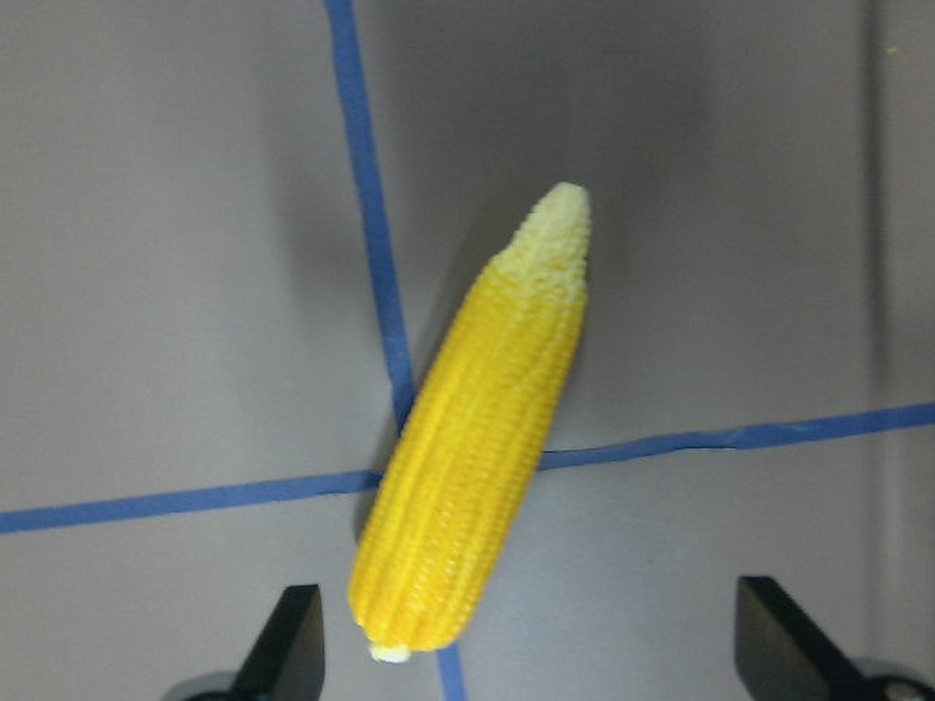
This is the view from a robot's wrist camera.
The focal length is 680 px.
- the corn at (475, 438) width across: 50 millimeters
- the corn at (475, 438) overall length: 194 millimeters
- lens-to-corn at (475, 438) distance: 238 millimeters
